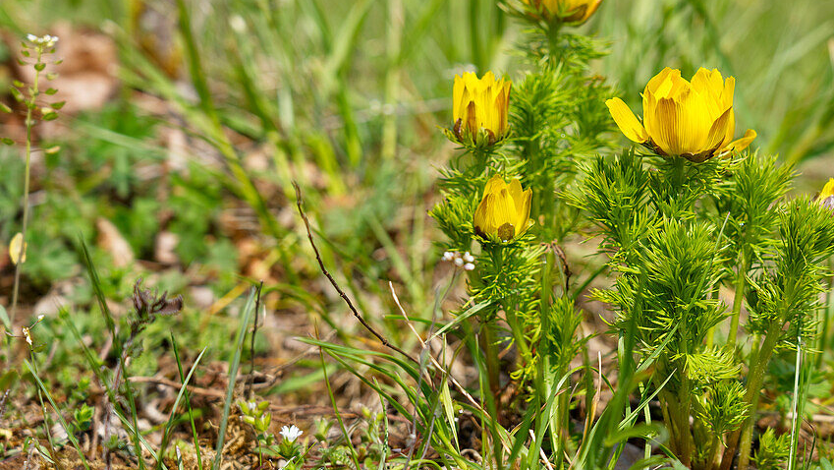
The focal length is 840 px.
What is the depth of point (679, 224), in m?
0.278
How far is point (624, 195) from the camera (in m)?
0.292
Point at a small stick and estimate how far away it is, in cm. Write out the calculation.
Position in the image: (334, 282)
Endpoints: (293, 181), (414, 363)
Size in pixels = √((414 - 293)² + (363 - 181)²) = 219 px
True size ≈ 8.3 cm
Distance from the camera = focal length × true size / size in pixels = 840 × 8.3 / 219 = 31.8 cm
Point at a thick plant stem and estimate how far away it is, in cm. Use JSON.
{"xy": [754, 399], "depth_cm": 30.7}
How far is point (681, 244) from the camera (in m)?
0.275
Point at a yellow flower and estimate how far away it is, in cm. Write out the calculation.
Position in the image: (685, 116)
Endpoints: (608, 109), (756, 134)
Size in pixels = √((756 - 608)² + (134 - 109)²) = 150 px
True size ≈ 4.9 cm
Distance from the camera = focal length × true size / size in pixels = 840 × 4.9 / 150 = 27.4 cm
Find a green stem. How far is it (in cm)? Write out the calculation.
Position in the image: (27, 181)
Endpoints: (14, 322), (38, 48)
Size in pixels = √((38 - 14)² + (322 - 48)²) = 275 px
True size ≈ 10.4 cm
Distance from the camera = focal length × true size / size in pixels = 840 × 10.4 / 275 = 31.8 cm
